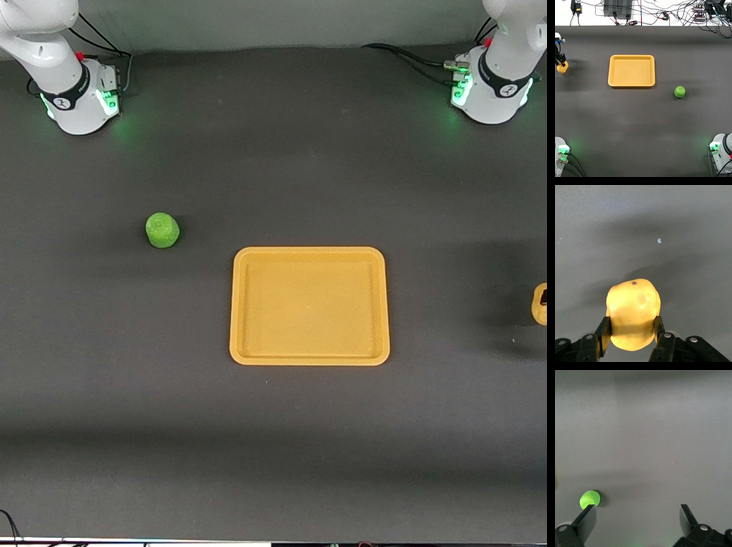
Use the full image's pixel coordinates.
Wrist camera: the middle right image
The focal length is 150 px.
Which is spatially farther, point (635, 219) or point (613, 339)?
point (635, 219)

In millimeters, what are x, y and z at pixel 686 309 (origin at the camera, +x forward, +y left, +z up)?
(254, -76, -62)

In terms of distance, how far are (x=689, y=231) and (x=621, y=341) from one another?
16.3 cm

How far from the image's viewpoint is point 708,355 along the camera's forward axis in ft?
0.298

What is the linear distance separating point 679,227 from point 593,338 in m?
0.165

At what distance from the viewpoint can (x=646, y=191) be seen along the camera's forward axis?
0.568 ft

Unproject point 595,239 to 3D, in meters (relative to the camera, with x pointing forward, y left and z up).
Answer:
(0.184, 0.061, 0.043)

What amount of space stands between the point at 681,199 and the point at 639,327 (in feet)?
0.526

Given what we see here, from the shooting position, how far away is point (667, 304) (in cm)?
24.3

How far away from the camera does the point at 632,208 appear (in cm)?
17.7

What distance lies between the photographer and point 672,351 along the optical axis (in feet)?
0.298

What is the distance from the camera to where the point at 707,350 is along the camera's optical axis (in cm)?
9.6

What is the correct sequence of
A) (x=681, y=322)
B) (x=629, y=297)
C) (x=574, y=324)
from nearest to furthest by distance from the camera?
(x=629, y=297) → (x=574, y=324) → (x=681, y=322)

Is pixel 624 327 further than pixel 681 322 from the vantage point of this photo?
No

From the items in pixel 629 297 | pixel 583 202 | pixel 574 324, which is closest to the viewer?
pixel 629 297

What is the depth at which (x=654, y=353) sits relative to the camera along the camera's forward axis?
88 millimetres

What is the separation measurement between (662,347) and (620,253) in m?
0.133

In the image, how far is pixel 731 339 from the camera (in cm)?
30.8

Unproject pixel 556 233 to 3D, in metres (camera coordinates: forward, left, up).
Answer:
(0.174, 0.105, 0.048)

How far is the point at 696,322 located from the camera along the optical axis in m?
0.271

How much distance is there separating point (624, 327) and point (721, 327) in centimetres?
23.2

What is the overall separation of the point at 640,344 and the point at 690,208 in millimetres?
175

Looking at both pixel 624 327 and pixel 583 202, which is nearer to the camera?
pixel 624 327
